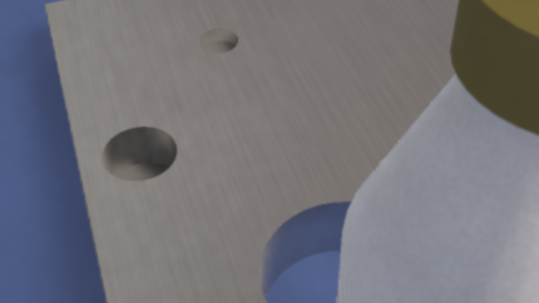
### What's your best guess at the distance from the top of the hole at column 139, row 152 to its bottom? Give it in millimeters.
19 millimeters

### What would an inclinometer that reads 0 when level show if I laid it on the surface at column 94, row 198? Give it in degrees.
0°

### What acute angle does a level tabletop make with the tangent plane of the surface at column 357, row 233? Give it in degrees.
68°

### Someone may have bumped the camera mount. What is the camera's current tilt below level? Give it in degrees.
46°

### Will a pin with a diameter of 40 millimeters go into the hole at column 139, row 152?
no

